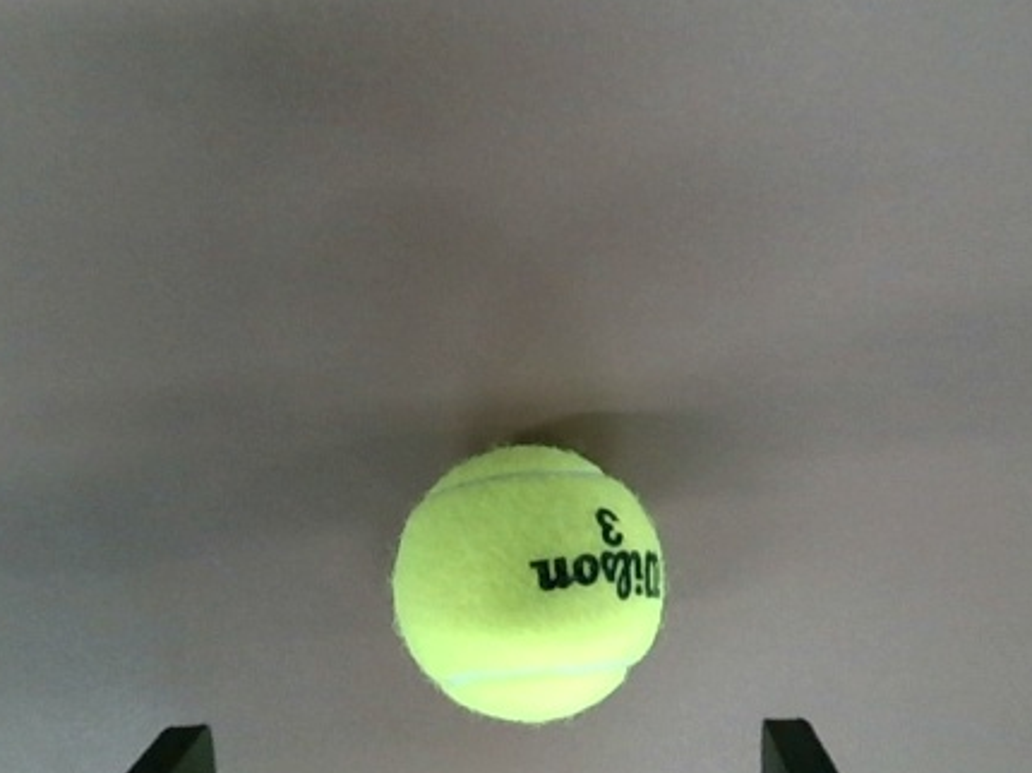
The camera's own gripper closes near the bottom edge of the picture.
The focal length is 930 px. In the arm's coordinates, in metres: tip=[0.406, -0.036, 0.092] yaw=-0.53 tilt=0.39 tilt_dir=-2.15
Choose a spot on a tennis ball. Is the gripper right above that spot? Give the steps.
Tennis ball: at (526, 582)
Spot straight below the gripper: (501, 593)
Gap right in the image ≈ 0.006 m
Gap up in the image ≈ 0.002 m
Image right, in the arm's axes = (cos(yaw), sin(yaw)) = (cos(-0.53), sin(-0.53)) = (0.863, -0.506)
Image up, in the arm's axes = (-sin(yaw), cos(yaw)) = (0.506, 0.863)
Move = gap right · image right + gap up · image up = 0.006 · (0.863, -0.506) + 0.002 · (0.506, 0.863) = (0.006, -0.001) m
Target = tip + move = (0.406, -0.036) + (0.006, -0.001) = (0.412, -0.037) m
Length of the move = √(0.006² + (-0.001)²) = 0.006 m
Lined up (within 0.02 m)? 0.006 < 0.02, so yes
